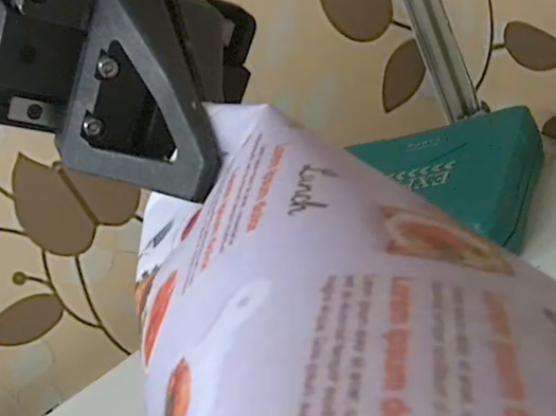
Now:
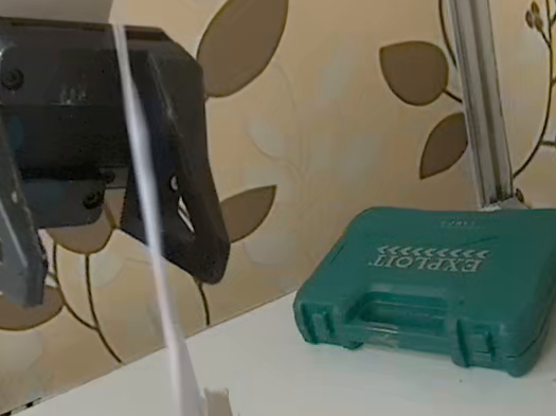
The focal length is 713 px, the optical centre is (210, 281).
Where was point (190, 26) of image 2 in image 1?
hidden
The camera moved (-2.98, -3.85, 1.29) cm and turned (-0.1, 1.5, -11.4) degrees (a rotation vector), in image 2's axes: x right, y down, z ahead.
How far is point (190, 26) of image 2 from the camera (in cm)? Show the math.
Same point in image 1: hidden, so can't triangulate
Depth ≈ 81.6 cm
